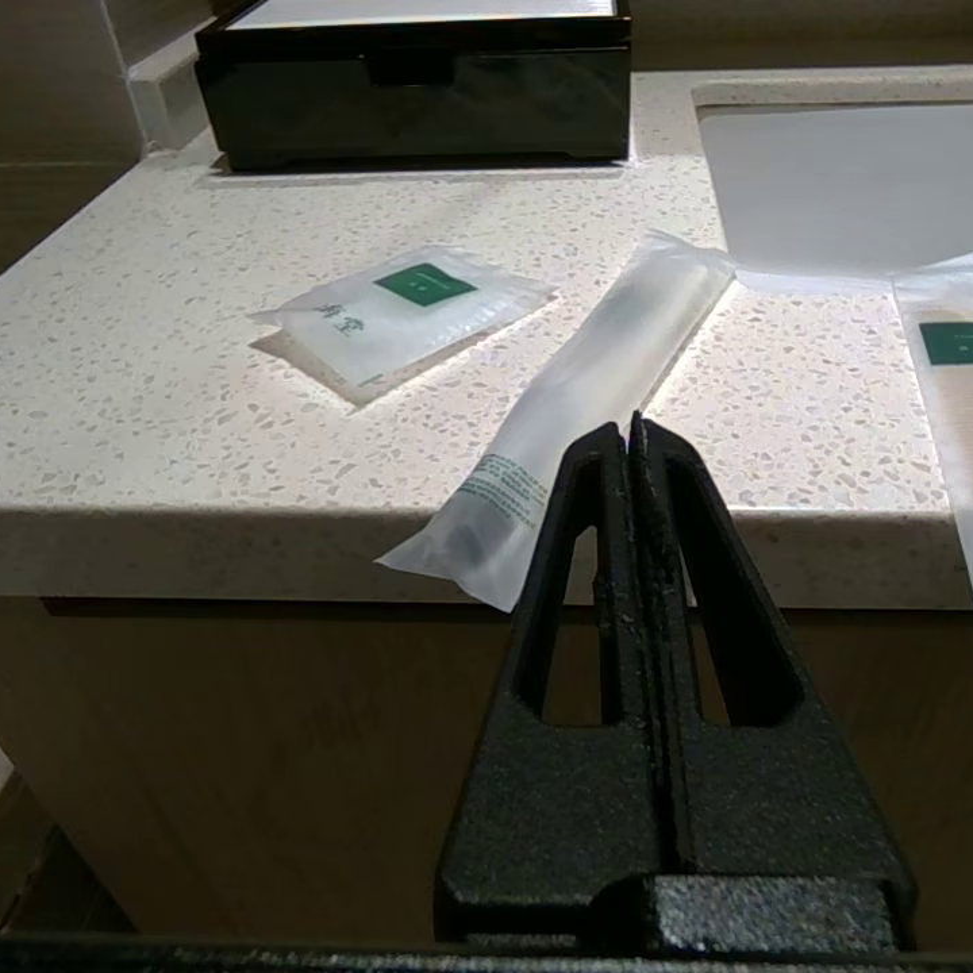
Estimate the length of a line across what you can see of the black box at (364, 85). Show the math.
Real size ~ 21.2 cm
Edges: (202, 87), (629, 84)
Size in the image = sqrt((629 - 202)**2 + (87 - 84)**2) = 427 px
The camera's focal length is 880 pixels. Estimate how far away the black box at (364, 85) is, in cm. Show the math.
Distance from the camera = focal length * real size / size in the image = 880 * 21.2 / 427 = 43.7 cm
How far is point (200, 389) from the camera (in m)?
0.30
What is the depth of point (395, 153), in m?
0.46
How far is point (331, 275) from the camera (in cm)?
36.6
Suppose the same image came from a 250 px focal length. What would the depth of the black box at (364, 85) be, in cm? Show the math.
Distance from the camera = focal length * real size / size in the image = 250 * 21.2 / 427 = 12.4 cm
